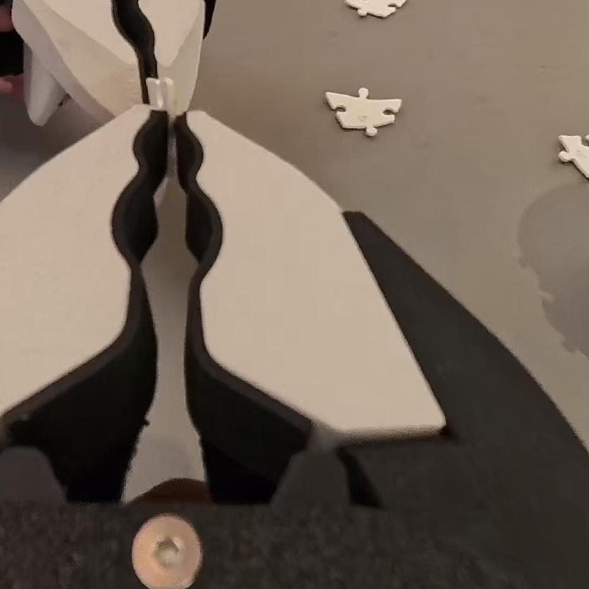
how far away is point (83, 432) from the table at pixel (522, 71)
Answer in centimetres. Somewhere around 34.5 cm.
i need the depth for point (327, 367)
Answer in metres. Around 0.076 m.
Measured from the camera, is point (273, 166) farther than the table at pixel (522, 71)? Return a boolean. False
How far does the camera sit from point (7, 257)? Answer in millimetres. 78 mm, roughly.
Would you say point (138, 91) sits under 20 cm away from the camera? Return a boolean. True
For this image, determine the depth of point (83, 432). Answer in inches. About 2.8 in.
